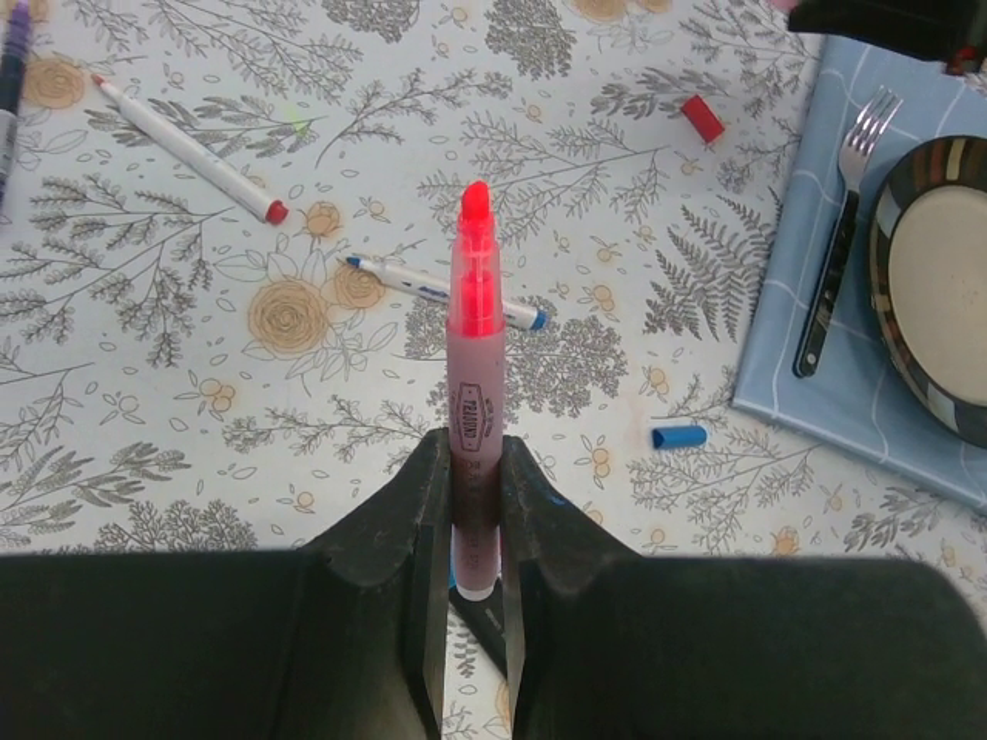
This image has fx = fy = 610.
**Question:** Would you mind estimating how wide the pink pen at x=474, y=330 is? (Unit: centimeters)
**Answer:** around 1.0 cm

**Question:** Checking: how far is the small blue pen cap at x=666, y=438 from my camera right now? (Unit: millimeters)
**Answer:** around 349 mm

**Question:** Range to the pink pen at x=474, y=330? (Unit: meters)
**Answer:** around 0.107 m

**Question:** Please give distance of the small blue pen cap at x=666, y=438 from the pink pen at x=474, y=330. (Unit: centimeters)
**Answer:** around 26.9 cm

